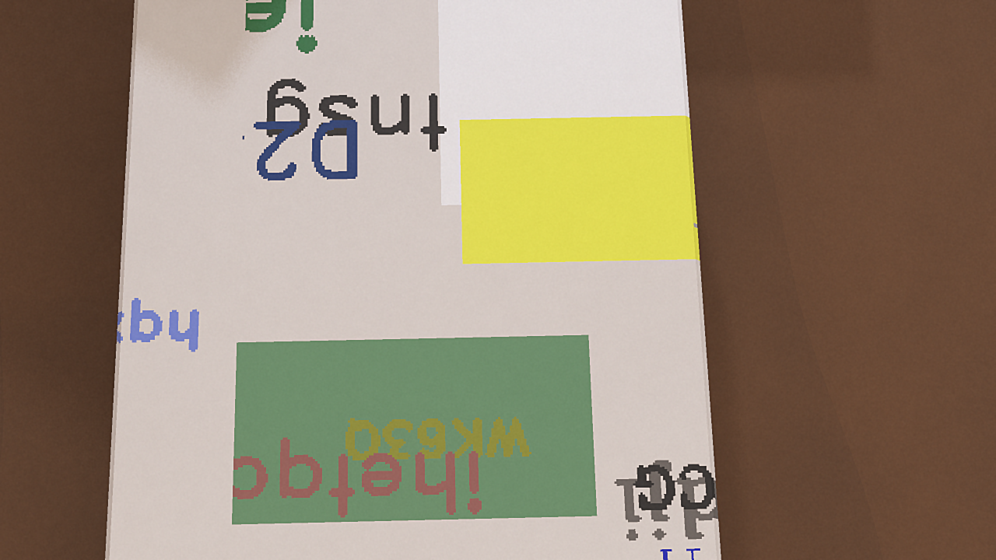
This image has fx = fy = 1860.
<question>Less than 0.2 metres between the lens and point (306,372)?
[A] No
[B] Yes</question>
<answer>[A] No</answer>
<question>Give the depth of point (306,469) relative to the camera.
[A] 0.071 metres
[B] 0.594 metres
[C] 0.144 metres
[D] 0.293 metres</question>
<answer>[D] 0.293 metres</answer>
<question>Work out how far point (271,181) is from the camera's viewpoint.
[A] 0.583 metres
[B] 0.088 metres
[C] 0.166 metres
[D] 0.311 metres</question>
<answer>[D] 0.311 metres</answer>
<question>Is the camera more than 0.6 metres away from point (260,476)?
[A] No
[B] Yes</question>
<answer>[A] No</answer>
<question>Now find how far point (279,45) is from point (306,372).
[A] 0.027 metres
[B] 0.060 metres
[C] 0.013 metres</question>
<answer>[B] 0.060 metres</answer>
<question>Estimate the real-world distance between point (306,469) and point (274,414).</question>
<answer>0.011 metres</answer>
